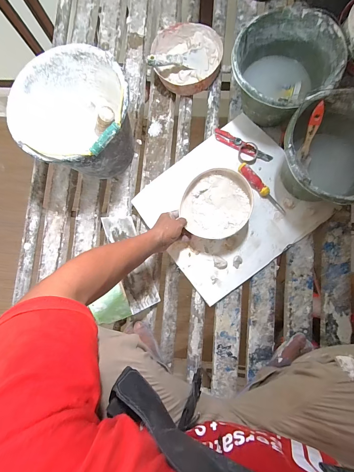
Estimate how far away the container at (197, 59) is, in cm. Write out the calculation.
Edges: (186, 22), (186, 96)
Physical size across the line of sight ≈ 23.0 cm
Apparent size = 96 - 22 = 74 px
Focal length ≈ 240 px
Depth = focal length × physical size / apparent size = 240 × 23.0 / 74 = 74.6 cm
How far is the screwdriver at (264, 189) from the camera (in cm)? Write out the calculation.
Edges: (240, 165), (284, 214)
Physical size across the line of sight ≈ 18.8 cm
Apparent size = √((284 - 240)² + (214 - 165)²) = 66 px
Depth = focal length × physical size / apparent size = 240 × 18.8 / 66 = 68.4 cm
